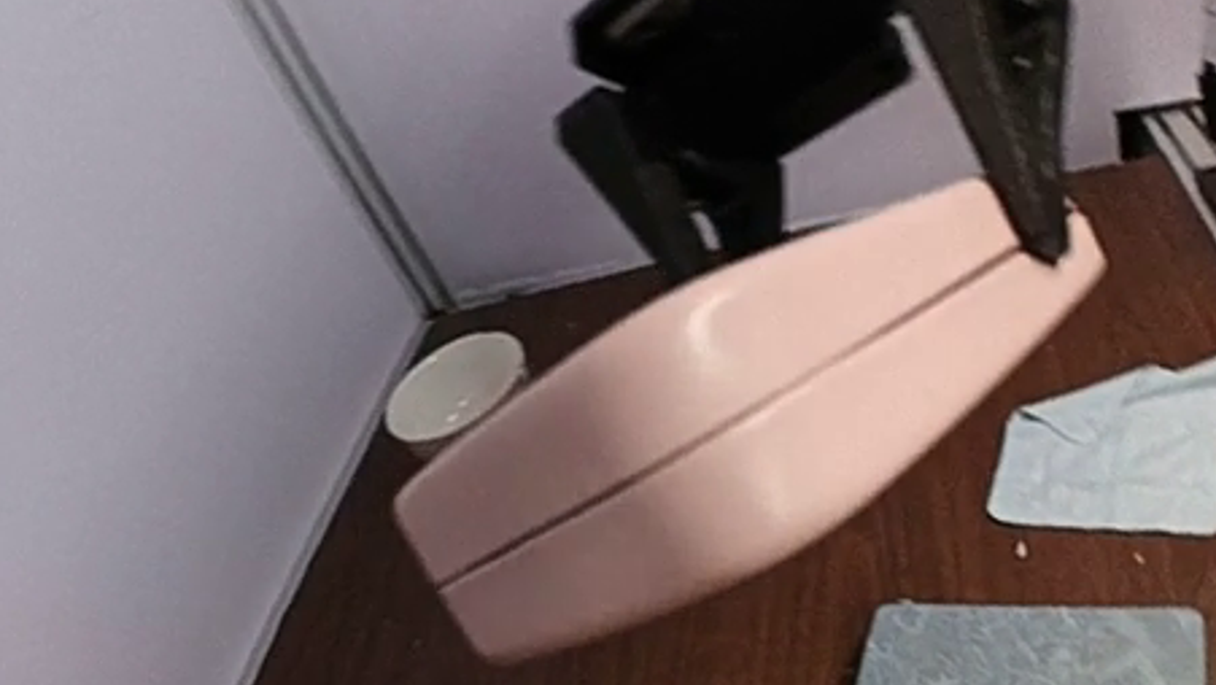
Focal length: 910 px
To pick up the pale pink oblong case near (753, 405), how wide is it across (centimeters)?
About 2.9 cm, judging by the image.
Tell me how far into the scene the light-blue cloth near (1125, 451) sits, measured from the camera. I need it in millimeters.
Somewhere near 451 mm.
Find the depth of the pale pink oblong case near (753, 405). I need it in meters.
Estimated at 0.088 m.
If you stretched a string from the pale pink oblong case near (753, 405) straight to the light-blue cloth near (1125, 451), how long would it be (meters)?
Estimated: 0.460 m.
